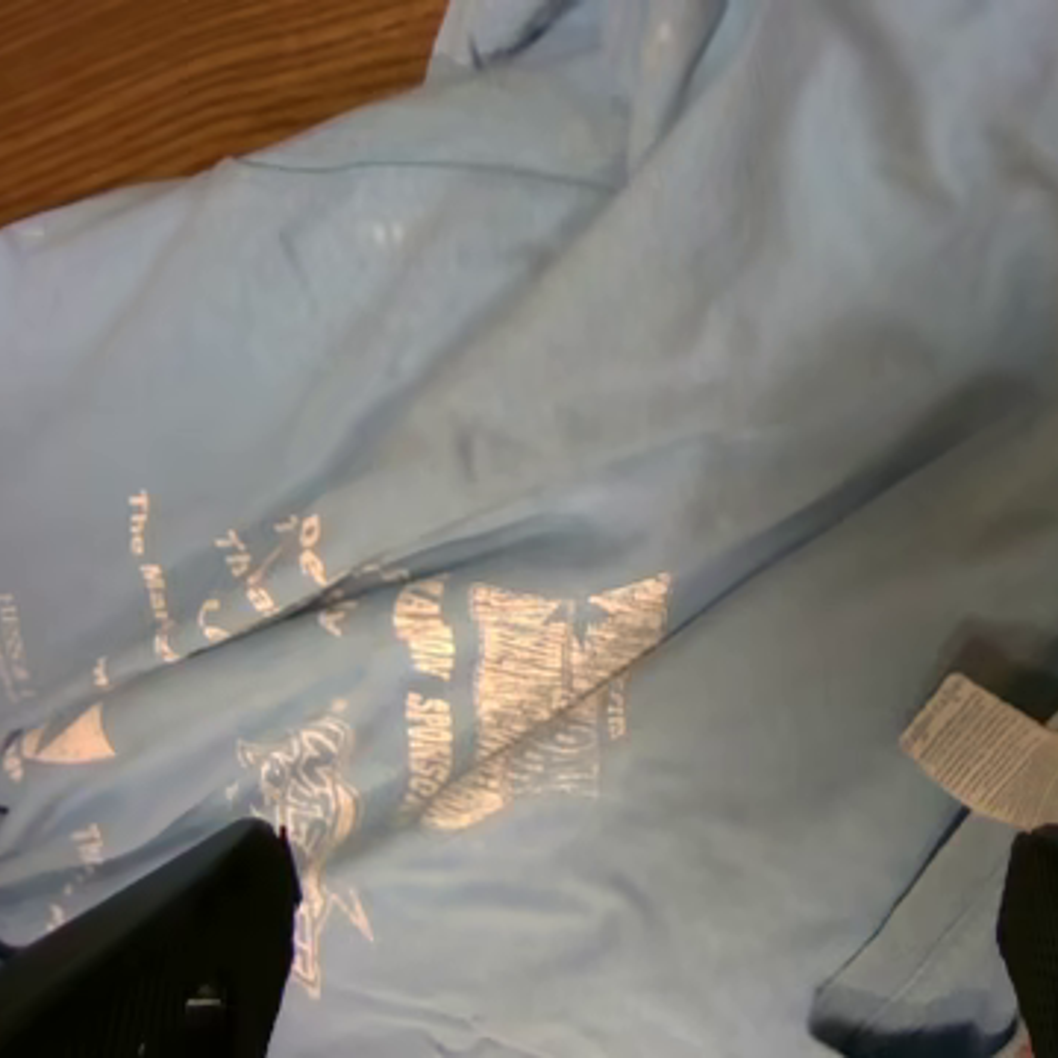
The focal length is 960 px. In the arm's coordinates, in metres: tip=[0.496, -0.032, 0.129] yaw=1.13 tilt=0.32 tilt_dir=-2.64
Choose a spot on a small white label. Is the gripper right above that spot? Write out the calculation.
Small white label: pixel (1018, 768)
Spot straight below the gripper: (800, 542)
Gap right in the image ≈ 0.051 m
Gap up in the image ≈ -0.047 m
Image right, in the arm's axes = (cos(yaw), sin(yaw)) = (cos(1.13), sin(1.13)) = (0.427, 0.904)
Image up, in the arm's axes = (-sin(yaw), cos(yaw)) = (-0.904, 0.427)
Move = gap right * image right + gap up * image up = 0.051 * (0.427, 0.904) + (-0.047) * (-0.904, 0.427) = (0.064, 0.026) m
Target = tip + move = (0.496, -0.032) + (0.064, 0.026) = (0.560, -0.006) m
Distance to move = sqrt(0.064^2 + 0.026^2) = 0.069 m
Lined up (within 0.02 m)? 0.069 >= 0.02, so no
